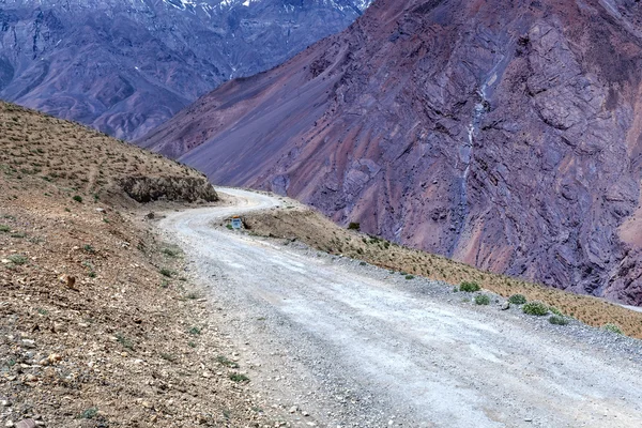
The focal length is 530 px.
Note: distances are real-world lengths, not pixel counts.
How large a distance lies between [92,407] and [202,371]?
10.5 feet

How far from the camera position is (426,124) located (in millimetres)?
73000

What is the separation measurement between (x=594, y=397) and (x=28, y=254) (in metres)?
12.1

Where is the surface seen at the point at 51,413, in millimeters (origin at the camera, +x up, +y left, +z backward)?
(-2279, 3073, -6086)

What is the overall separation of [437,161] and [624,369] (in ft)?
197

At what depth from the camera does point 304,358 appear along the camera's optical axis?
10922mm

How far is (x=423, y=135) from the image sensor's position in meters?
72.5

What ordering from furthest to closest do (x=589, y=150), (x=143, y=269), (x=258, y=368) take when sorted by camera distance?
(x=589, y=150) → (x=143, y=269) → (x=258, y=368)

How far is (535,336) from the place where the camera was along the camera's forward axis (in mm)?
12430

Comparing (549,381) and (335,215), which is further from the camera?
(335,215)

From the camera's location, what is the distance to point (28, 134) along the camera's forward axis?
35.4 metres

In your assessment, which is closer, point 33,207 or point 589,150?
point 33,207

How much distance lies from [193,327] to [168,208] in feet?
87.7

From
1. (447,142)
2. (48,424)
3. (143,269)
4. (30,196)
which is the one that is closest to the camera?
(48,424)

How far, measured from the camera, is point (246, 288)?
16.7 metres

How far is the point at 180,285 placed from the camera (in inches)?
645

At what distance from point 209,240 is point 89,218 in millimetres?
6333

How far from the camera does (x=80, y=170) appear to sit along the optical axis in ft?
109

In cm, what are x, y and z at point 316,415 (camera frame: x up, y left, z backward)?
(-328, 8, -866)

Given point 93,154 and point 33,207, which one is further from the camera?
point 93,154

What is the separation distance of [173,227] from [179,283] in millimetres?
13316

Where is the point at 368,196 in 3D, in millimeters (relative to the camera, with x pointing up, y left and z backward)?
(2393, -6454, -72250)

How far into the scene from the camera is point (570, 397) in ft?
30.4
